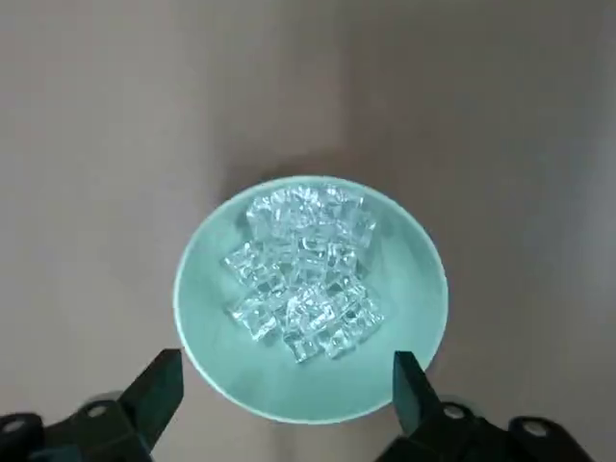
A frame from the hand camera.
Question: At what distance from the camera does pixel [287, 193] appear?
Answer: 20.3 centimeters

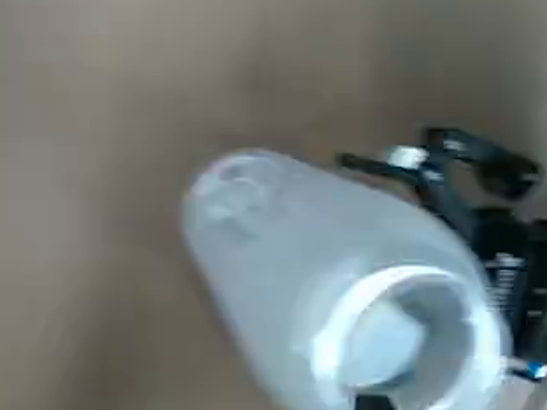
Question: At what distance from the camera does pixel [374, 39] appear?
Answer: 46.0 centimeters

